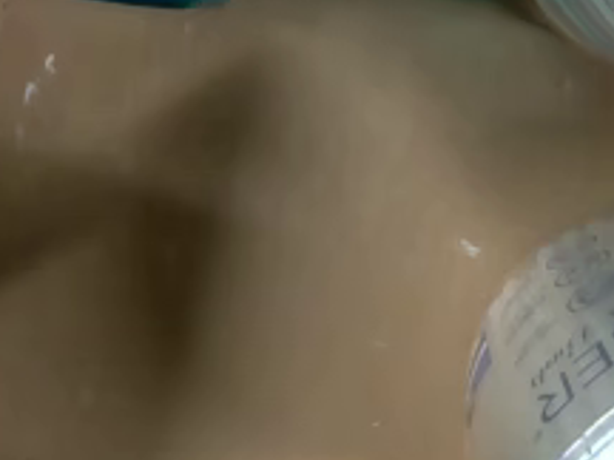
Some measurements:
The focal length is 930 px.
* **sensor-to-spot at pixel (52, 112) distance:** 174 mm.
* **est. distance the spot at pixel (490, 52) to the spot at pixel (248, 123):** 46 mm.
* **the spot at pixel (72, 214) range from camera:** 179 mm.
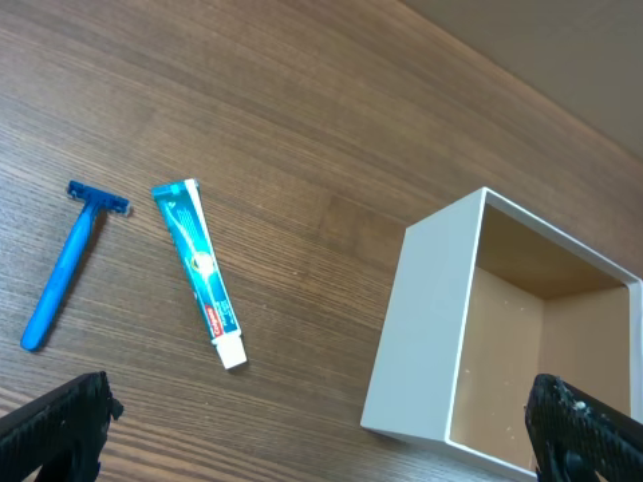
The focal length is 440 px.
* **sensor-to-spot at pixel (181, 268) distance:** 319 mm.
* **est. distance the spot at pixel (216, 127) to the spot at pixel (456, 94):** 292 mm.
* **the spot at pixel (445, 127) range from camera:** 481 mm.
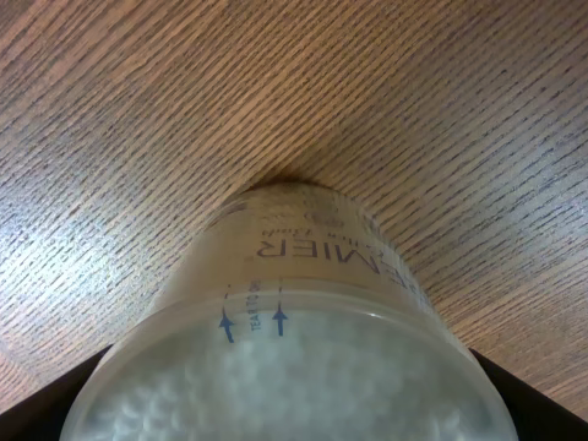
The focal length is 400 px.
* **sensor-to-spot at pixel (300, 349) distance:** 67 mm.
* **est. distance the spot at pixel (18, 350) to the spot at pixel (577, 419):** 190 mm.
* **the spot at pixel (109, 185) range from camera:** 139 mm.
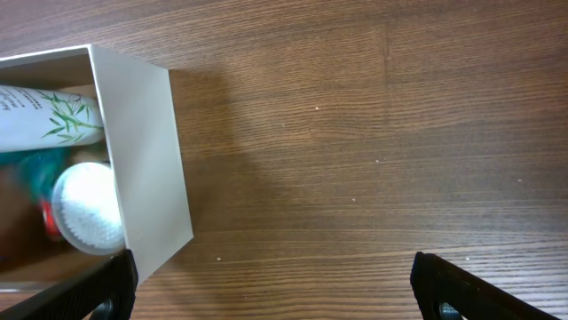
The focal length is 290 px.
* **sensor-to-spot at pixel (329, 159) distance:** 289 mm.
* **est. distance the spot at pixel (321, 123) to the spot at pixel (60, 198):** 244 mm.
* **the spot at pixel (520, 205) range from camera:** 268 mm.
